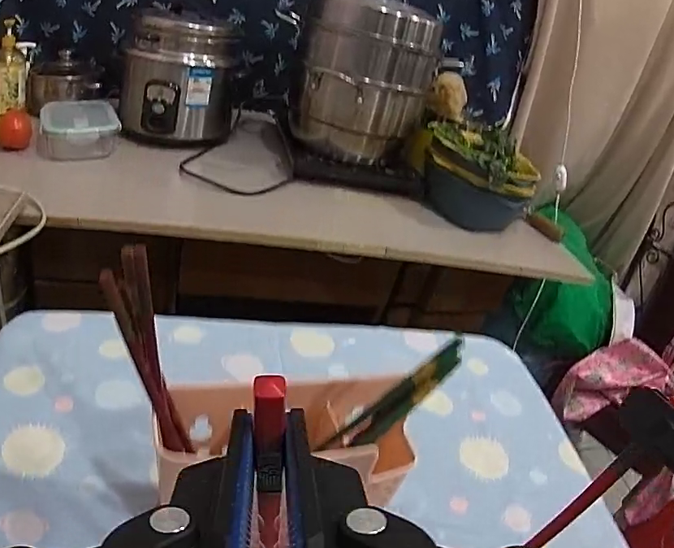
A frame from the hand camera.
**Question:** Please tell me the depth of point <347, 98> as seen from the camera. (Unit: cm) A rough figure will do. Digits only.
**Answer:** 88

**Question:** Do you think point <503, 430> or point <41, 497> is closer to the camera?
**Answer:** point <41, 497>

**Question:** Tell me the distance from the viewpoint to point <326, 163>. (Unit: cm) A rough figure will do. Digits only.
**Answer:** 95

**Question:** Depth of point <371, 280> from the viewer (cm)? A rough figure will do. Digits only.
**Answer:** 99

